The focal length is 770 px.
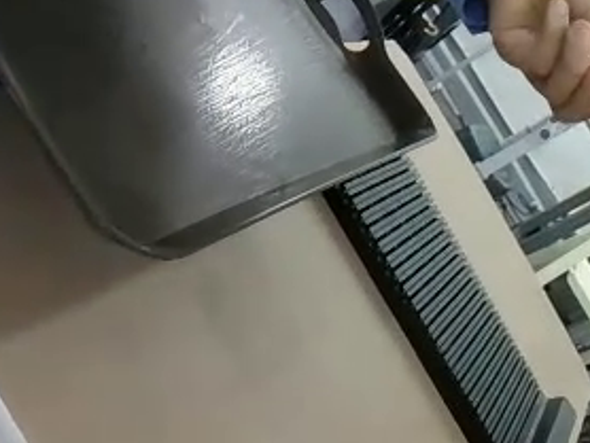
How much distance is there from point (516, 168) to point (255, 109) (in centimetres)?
369.2

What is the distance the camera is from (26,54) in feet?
1.289

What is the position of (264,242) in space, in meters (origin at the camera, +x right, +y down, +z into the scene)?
(-0.025, 0.017, 0.619)

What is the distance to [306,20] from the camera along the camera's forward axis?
66.9 cm

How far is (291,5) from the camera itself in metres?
0.664

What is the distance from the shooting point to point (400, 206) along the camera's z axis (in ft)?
2.617

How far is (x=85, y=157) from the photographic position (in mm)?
388

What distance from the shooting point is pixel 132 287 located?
48.6cm

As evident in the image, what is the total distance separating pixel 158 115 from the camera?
17.81 inches

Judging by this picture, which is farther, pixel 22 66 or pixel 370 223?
pixel 370 223

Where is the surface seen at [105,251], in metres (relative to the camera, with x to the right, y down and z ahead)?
(-0.121, 0.017, 0.481)

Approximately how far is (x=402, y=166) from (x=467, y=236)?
0.477ft

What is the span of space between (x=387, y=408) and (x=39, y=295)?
0.332 metres

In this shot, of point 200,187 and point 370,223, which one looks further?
point 370,223

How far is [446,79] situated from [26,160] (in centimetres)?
381.1

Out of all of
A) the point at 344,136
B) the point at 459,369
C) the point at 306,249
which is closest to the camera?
the point at 344,136

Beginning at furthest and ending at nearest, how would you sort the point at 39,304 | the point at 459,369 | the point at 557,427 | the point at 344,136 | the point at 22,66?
the point at 557,427, the point at 459,369, the point at 344,136, the point at 39,304, the point at 22,66

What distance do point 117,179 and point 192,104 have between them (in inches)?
4.05

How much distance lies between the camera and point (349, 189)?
731 millimetres

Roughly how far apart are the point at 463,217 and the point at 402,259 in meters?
0.243

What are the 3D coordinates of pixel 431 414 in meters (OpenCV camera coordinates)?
(0.125, 0.177, 0.684)

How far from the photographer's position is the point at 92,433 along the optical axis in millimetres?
405

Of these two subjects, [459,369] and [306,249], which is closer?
[306,249]
